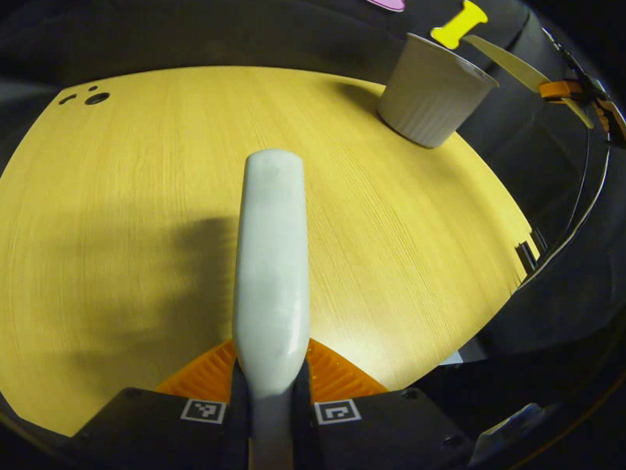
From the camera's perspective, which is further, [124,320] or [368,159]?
[368,159]

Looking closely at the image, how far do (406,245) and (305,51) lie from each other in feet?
1.718

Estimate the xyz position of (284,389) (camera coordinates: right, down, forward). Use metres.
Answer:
(-0.009, 0.078, 0.091)

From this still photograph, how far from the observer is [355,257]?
273mm

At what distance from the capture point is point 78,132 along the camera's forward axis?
227 mm

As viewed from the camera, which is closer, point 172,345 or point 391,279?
point 172,345

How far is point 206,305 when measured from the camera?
19.8 cm

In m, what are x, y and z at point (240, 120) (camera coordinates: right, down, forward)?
(-0.104, -0.200, 0.333)

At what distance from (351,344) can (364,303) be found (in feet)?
0.164

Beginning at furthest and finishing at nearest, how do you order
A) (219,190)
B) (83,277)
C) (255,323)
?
(219,190) → (83,277) → (255,323)

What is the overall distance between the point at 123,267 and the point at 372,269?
258 millimetres

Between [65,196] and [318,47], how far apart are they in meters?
0.599

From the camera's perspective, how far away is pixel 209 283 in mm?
208

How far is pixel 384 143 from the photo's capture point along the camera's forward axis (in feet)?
1.367

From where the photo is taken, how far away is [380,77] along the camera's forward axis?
1.889 ft

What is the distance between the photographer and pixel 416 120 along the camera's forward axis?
16.44 inches

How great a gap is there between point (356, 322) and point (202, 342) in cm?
14.8

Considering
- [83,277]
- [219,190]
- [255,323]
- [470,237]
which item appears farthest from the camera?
[470,237]

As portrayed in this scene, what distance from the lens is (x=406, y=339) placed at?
244 mm

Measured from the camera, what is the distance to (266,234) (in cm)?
11.9

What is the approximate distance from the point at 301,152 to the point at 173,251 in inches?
8.87

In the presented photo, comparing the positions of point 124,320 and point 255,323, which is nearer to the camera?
point 255,323

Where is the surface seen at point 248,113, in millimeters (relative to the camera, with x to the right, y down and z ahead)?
(-96, -222, 347)
